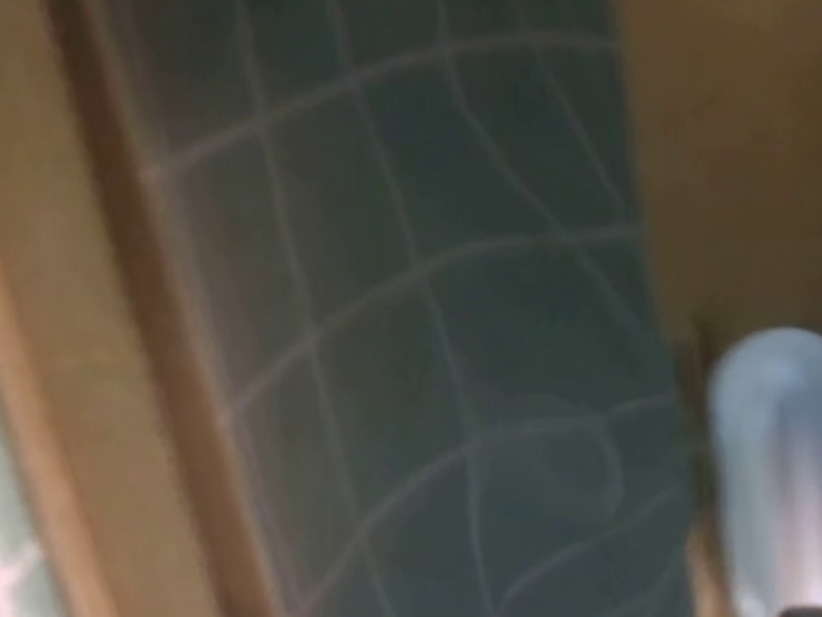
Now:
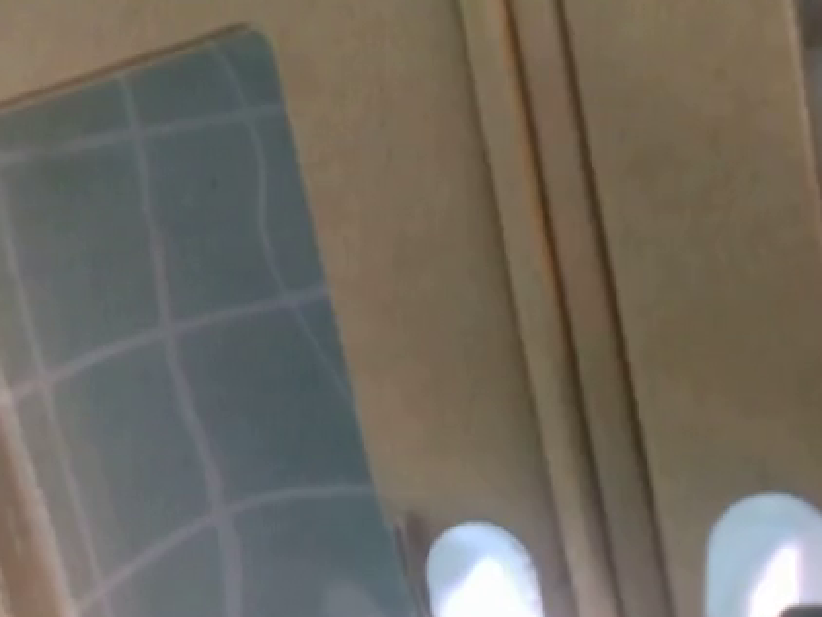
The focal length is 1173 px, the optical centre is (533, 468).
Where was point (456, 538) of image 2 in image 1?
[757, 349]
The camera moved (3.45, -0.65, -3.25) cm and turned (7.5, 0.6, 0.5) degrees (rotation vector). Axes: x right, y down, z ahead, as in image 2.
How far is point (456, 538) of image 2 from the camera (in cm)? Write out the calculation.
Match in image 1: (757, 349)
Lens distortion: small
Corrected for the turn = (757, 349) rotated by (-7.5, -0.6, -0.5) degrees = (743, 501)
Disparity in x = 743 − 456 = 287 px
Pixels from centre = 743 − 533 = 210 px
Depth = (focal length × move right − pixels from centre × move ahead) ÷ disparity = (1173 × 3.45 − 210 × (-3.25)) ÷ 287 = (4046.85 − (-682.5)) ÷ 287 = 4729.35 ÷ 287 = 16.5 cm
